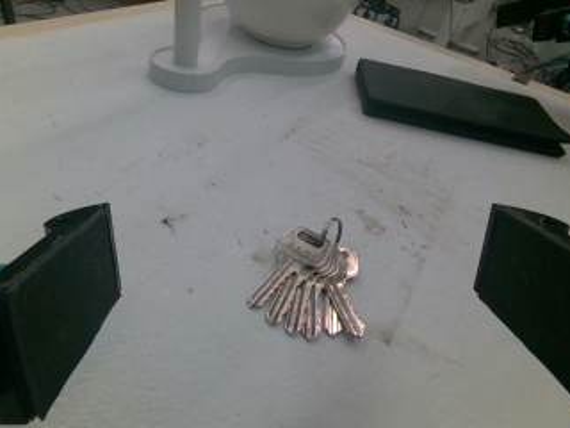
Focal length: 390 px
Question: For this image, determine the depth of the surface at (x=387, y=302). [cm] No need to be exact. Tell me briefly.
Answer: 19 cm from the camera.

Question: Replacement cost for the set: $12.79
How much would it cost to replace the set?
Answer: Replacing the set would cost $12.79.

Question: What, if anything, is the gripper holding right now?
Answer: The gripper isn't holding anything; its jaws are open.

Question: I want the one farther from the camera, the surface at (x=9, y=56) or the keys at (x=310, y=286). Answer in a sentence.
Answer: The surface at (x=9, y=56) lies farther out.

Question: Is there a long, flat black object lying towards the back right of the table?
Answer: Yes, there is.

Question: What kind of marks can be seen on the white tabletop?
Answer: The tabletop has dark smudges, scuffs and brownish stains on it.

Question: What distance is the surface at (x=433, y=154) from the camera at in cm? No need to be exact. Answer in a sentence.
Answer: The surface at (x=433, y=154) sits about 32 cm away.

